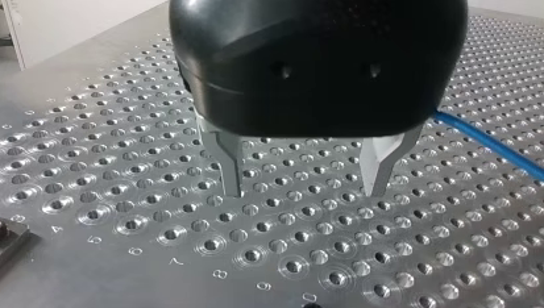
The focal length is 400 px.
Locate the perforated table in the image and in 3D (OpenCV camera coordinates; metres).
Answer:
(89, 161), at (-0.104, 0.004, 0.231)

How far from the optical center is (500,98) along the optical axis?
369 mm

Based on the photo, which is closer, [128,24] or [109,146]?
[109,146]

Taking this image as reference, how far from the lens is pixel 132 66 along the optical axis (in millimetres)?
344

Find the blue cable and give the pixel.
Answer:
(492,145)

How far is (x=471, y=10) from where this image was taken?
0.649 metres

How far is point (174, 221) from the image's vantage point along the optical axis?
198mm

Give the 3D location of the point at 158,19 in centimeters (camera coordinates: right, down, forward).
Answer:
(-12.6, -15.0, 45.4)

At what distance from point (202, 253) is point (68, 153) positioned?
111mm

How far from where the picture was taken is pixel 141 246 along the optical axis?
182mm

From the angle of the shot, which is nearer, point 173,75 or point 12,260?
point 12,260

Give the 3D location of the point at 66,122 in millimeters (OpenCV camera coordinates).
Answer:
(-133, -21, 262)

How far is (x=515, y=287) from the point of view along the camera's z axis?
0.607 ft

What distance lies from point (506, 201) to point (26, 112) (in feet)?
1.015

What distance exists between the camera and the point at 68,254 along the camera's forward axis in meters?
0.175

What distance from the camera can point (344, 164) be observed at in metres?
0.254

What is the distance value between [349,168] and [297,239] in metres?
0.072

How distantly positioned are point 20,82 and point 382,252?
0.281m

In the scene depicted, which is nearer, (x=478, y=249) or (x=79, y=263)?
(x=79, y=263)
